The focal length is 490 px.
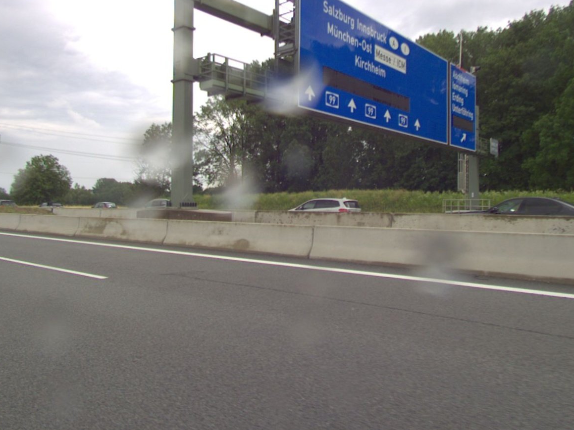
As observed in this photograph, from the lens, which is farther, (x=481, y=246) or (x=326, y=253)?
(x=326, y=253)

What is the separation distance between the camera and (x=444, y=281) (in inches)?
357

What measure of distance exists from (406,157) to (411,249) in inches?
2632

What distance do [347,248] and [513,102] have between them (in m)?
63.7

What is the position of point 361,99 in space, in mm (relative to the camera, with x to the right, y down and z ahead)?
(3866, -5810, 25442)

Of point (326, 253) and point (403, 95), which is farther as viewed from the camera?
point (403, 95)

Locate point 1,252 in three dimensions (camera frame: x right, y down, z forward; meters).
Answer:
(-8.44, 1.08, 14.41)

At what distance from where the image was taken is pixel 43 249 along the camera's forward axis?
15631 millimetres

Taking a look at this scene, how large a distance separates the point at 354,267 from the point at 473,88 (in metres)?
31.3

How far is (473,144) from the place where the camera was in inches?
1481

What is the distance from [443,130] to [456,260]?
25.3m

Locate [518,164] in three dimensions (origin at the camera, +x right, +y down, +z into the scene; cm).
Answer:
(3171, -682, 6862)

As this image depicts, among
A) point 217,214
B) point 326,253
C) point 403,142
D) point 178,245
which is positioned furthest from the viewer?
point 403,142

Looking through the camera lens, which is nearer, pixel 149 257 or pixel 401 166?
pixel 149 257

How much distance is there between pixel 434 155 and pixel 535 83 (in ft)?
60.3

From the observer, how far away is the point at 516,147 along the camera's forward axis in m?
65.9

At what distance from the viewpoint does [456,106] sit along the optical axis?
35050 mm

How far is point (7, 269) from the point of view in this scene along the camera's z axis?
1090 centimetres

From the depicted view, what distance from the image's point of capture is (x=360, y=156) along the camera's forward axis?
79972mm

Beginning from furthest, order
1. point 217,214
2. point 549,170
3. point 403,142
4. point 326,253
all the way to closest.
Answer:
point 403,142, point 549,170, point 217,214, point 326,253

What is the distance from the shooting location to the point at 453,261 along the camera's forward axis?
393 inches

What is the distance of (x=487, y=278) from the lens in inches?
369

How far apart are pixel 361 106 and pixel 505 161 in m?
49.5
